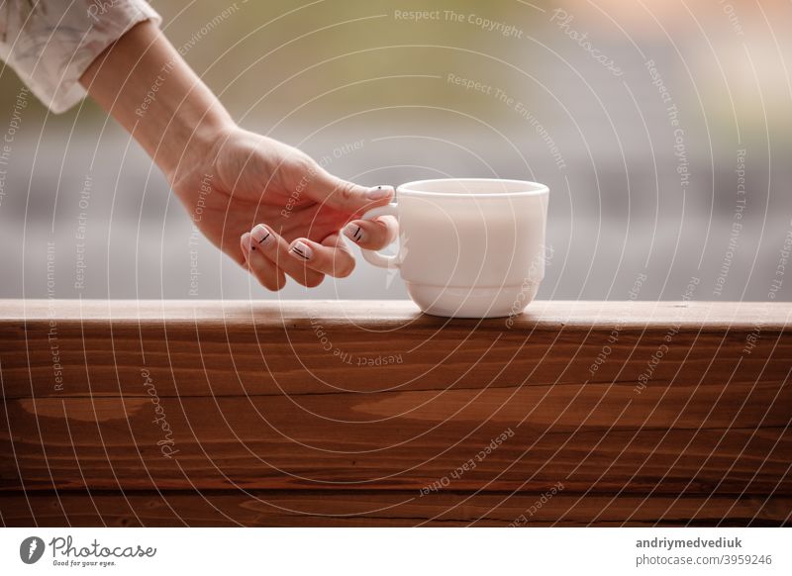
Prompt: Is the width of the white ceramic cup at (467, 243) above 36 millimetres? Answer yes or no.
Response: Yes.

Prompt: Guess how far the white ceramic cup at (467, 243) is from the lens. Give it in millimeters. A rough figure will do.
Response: 709 millimetres.

